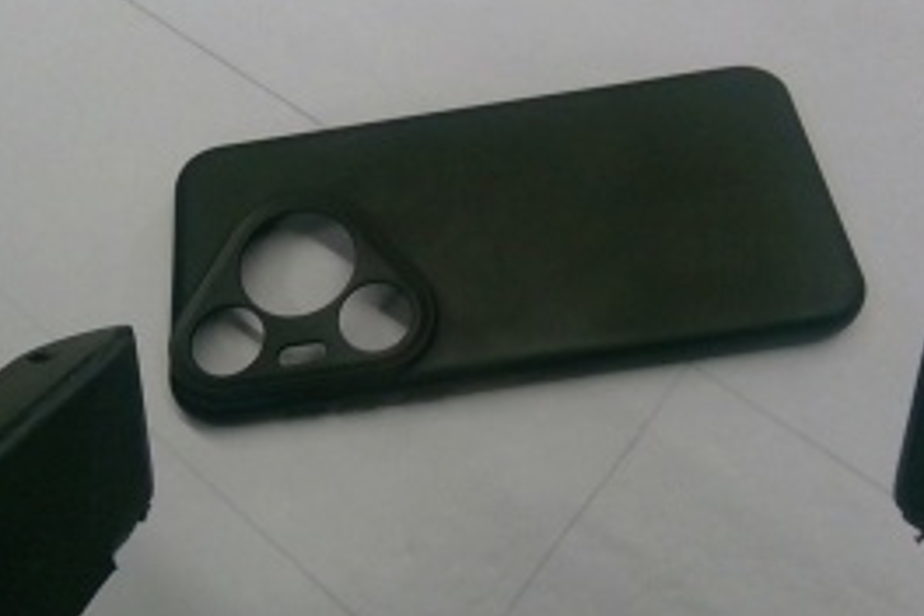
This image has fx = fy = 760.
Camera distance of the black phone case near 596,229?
18.8 cm

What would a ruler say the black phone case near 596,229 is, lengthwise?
16.4 cm

